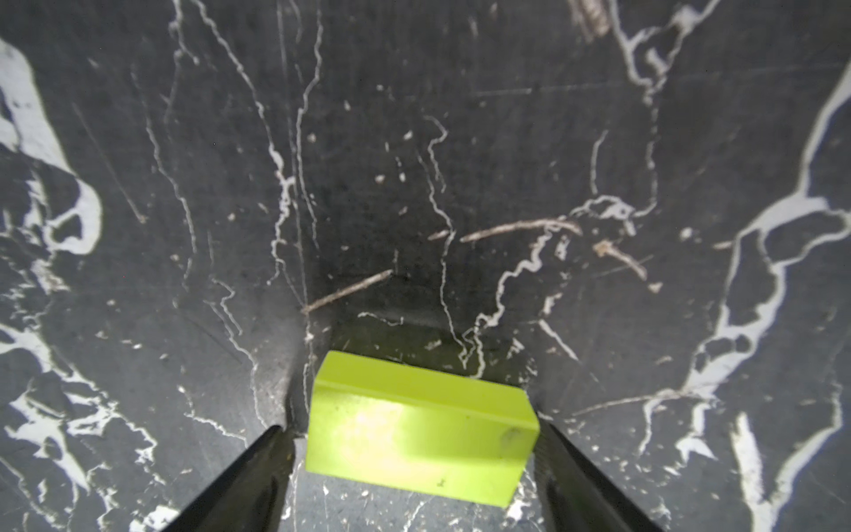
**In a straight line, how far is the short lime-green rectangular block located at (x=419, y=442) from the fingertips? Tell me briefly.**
Estimated at 1.9 centimeters.

